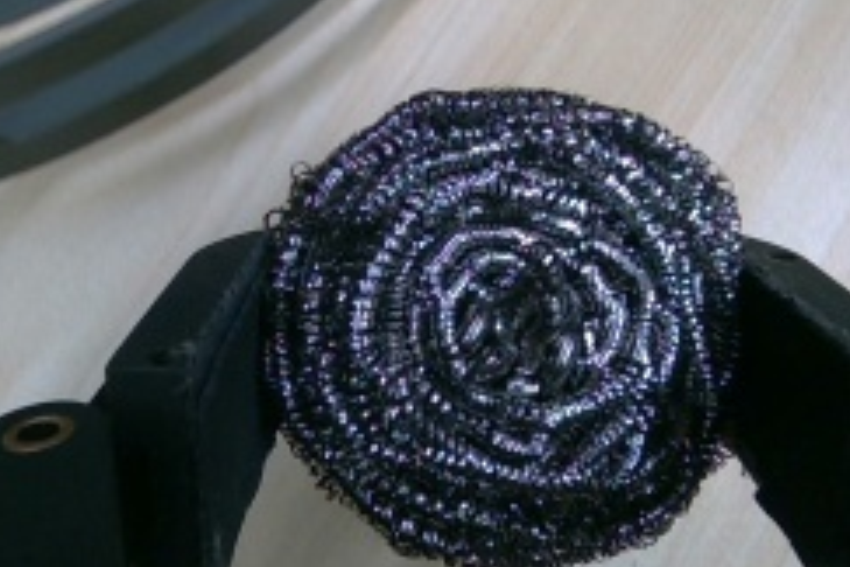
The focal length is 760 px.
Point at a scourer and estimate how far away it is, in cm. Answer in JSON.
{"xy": [508, 239], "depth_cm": 8.5}
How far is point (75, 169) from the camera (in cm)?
16.5
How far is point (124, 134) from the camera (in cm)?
16.8
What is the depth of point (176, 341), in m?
0.072
